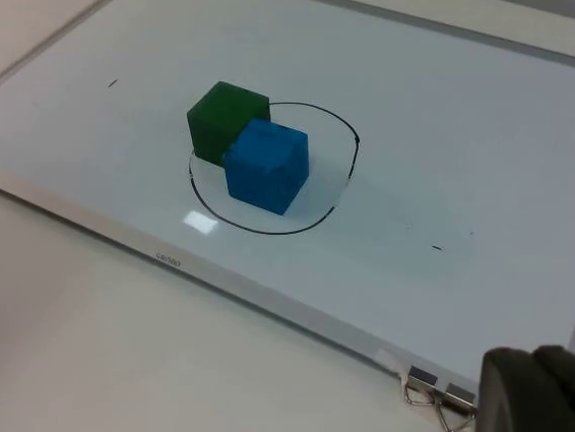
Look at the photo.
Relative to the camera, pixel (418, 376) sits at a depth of 15.8 in.
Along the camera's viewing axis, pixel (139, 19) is 27.5 in out.
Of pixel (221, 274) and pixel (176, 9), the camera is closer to pixel (221, 274).
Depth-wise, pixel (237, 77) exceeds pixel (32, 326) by 6.8 in.
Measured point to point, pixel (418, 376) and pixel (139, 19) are 19.9 in apart.
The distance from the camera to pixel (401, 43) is 25.2 in.
